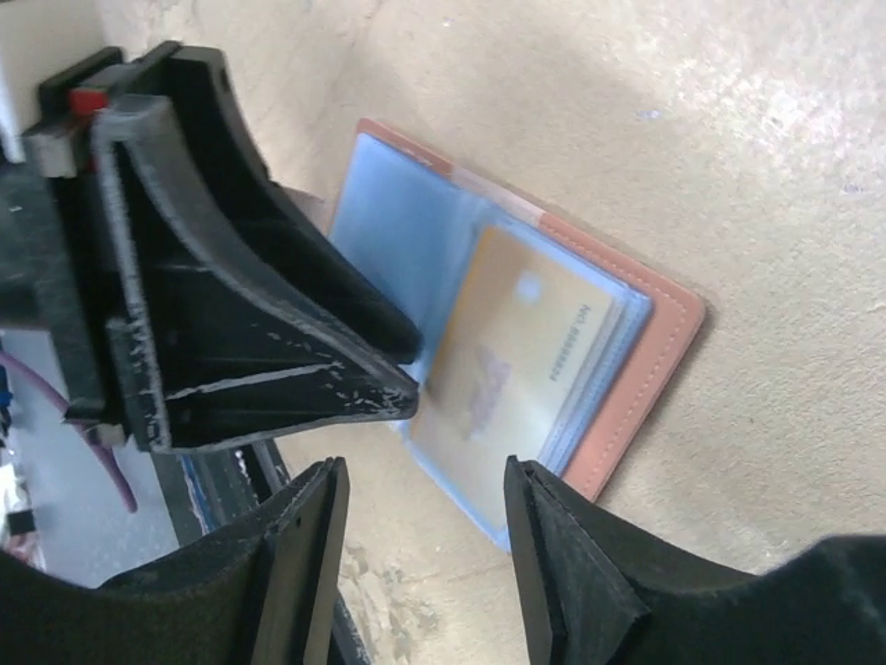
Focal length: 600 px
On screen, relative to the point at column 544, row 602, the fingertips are higher.
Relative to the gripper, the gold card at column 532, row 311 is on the right.
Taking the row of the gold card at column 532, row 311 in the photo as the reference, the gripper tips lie below it.
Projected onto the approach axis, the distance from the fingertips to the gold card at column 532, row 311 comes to 6.1 centimeters.
